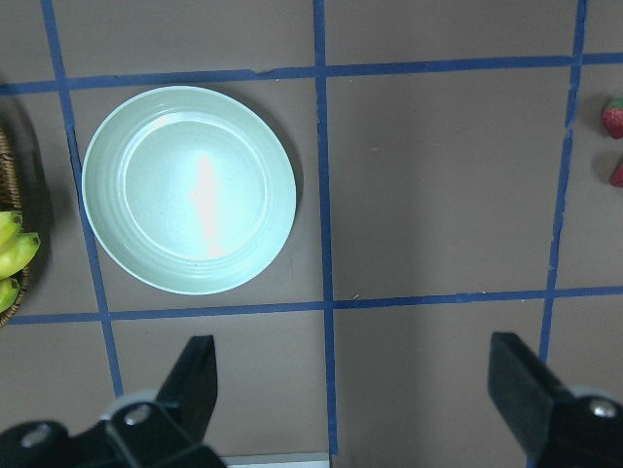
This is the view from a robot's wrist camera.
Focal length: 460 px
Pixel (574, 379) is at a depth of 0.520 m.
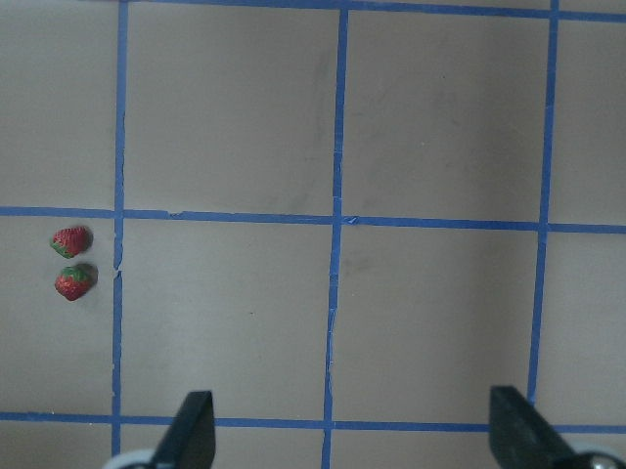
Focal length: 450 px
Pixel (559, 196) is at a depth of 0.515 m.
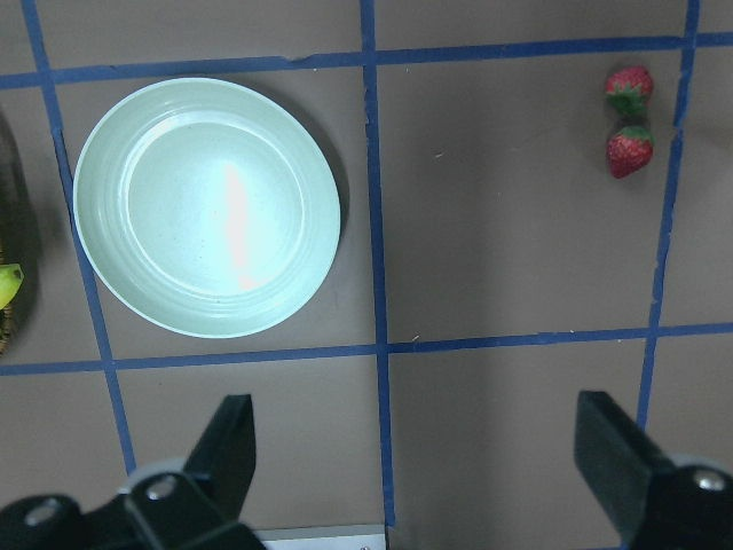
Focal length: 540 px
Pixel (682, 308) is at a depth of 0.464 m.
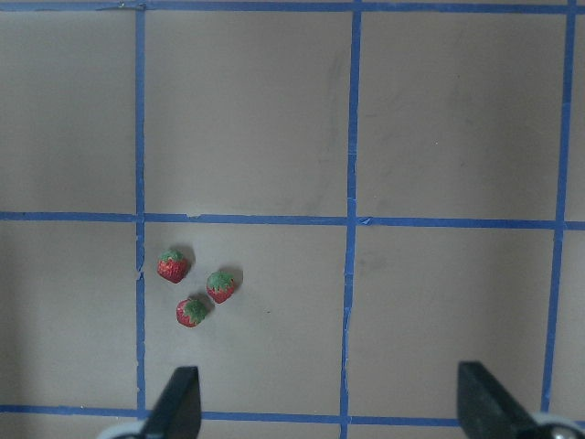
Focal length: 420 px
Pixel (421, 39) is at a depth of 0.466 m.
